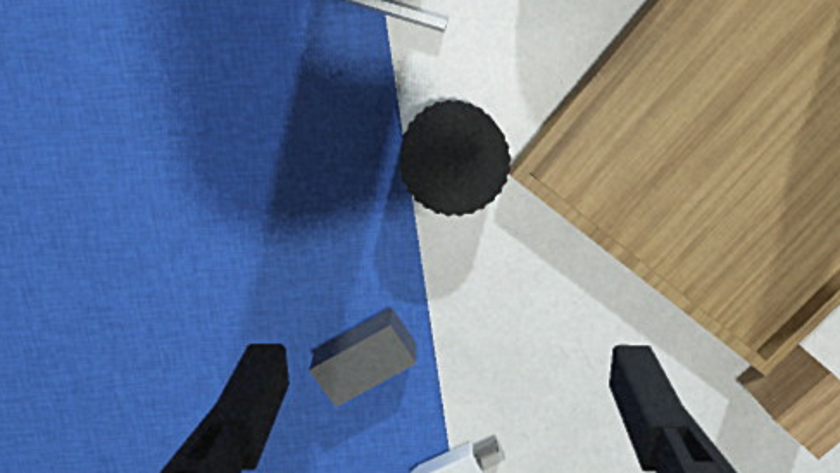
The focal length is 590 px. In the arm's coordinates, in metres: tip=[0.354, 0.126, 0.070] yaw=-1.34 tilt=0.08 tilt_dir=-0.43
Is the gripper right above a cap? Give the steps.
Cap: at (454, 157)
Where the gripper would land: (431, 168)
Offset right in the picture ≈ 0.010 m
Offset up in the picture ≈ 0.005 m
Picture right, in the arm's axes = (cos(yaw), sin(yaw)) = (cos(-1.34), sin(-1.34)) = (0.229, -0.973)
Picture up, in the arm's axes = (-sin(yaw), cos(yaw)) = (0.973, 0.229)
Move = offset right × picture right + offset up × picture up = 0.010 × (0.229, -0.973) + 0.005 × (0.973, 0.229) = (0.007, -0.009) m
New position = tip + move = (0.354, 0.126) + (0.007, -0.009) = (0.361, 0.117) m
Length of the move = √(0.007² + (-0.009)²) = 0.011 m
Lined up (within 0.02 m)? 0.011 < 0.02, so yes
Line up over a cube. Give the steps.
Cube: at (808, 401)
Where the gripper would land: (431, 168)
Offset right in the picture ≈ 0.192 m
Offset up in the picture ≈ -0.122 m
Picture right, in the arm's axes = (cos(yaw), sin(yaw)) = (cos(-1.34), sin(-1.34)) = (0.229, -0.973)
Picture up, in the arm's axes = (-sin(yaw), cos(yaw)) = (0.973, 0.229)
Move = offset right × picture right + offset up × picture up = 0.192 × (0.229, -0.973) + (-0.122) × (0.973, 0.229) = (-0.075, -0.215) m
New position = tip + move = (0.354, 0.126) + (-0.075, -0.215) = (0.279, -0.089) m
Length of the move = √((-0.075)² + (-0.215)²) = 0.228 m
Already lined up (within 0.02 m)? 0.228 ≥ 0.02, so no
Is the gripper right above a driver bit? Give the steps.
Driver bit: at (395, 9)
Where the gripper would land: (431, 168)
Offset right in the picture ≈ -0.016 m
Offset up in the picture ≈ 0.071 m
Picture right, in the arm's axes = (cos(yaw), sin(yaw)) = (cos(-1.34), sin(-1.34)) = (0.229, -0.973)
Picture up, in the arm's axes = (-sin(yaw), cos(yaw)) = (0.973, 0.229)
Move = offset right × picture right + offset up × picture up = -0.016 × (0.229, -0.973) + 0.071 × (0.973, 0.229) = (0.065, 0.032) m
New position = tip + move = (0.354, 0.126) + (0.065, 0.032) = (0.419, 0.158) m
Length of the move = √(0.065² + 0.032²) = 0.072 m
Lined up (within 0.02 m)? 0.072 ≥ 0.02, so no
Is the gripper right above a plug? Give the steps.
Plug: at (454, 468)
Where the gripper would land: (431, 168)
Offset right in the picture ≈ 0.012 m
Offset up in the picture ≈ -0.180 m
Picture right, in the arm's axes = (cos(yaw), sin(yaw)) = (cos(-1.34), sin(-1.34)) = (0.229, -0.973)
Picture up, in the arm's axes = (-sin(yaw), cos(yaw)) = (0.973, 0.229)
Move = offset right × picture right + offset up × picture up = 0.012 × (0.229, -0.973) + (-0.180) × (0.973, 0.229) = (-0.172, -0.053) m
New position = tip + move = (0.354, 0.126) + (-0.172, -0.053) = (0.182, 0.073) m
Length of the move = √((-0.172)² + (-0.053)²) = 0.180 m
Lined up (within 0.02 m)? 0.180 ≥ 0.02, so no
